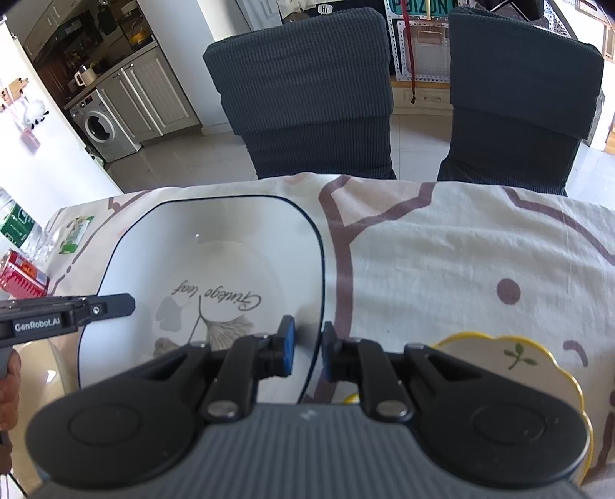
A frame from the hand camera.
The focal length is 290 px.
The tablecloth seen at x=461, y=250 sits 19.5 centimetres from the camera.
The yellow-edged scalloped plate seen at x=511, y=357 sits 11.6 centimetres from the camera.
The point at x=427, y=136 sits 137.4 centimetres from the camera.
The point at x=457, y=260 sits 19.2 centimetres from the camera.
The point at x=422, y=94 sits 138.2 centimetres from the camera.
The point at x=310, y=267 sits 15.1 centimetres from the camera.
